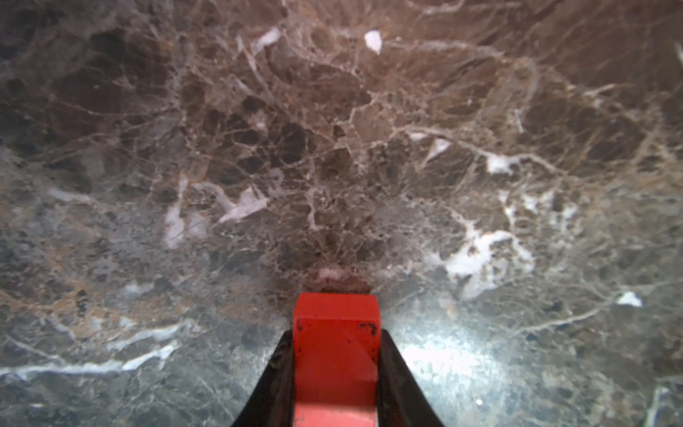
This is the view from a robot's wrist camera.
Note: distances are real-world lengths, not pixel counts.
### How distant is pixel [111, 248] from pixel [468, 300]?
approximately 144 mm

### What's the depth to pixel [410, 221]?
approximately 92 mm

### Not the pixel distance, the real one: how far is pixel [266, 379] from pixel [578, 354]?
approximately 123 mm

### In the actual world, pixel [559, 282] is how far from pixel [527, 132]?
approximately 57 mm

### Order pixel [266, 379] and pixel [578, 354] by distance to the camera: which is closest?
pixel [266, 379]

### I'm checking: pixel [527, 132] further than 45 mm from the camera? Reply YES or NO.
YES

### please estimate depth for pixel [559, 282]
approximately 94 mm

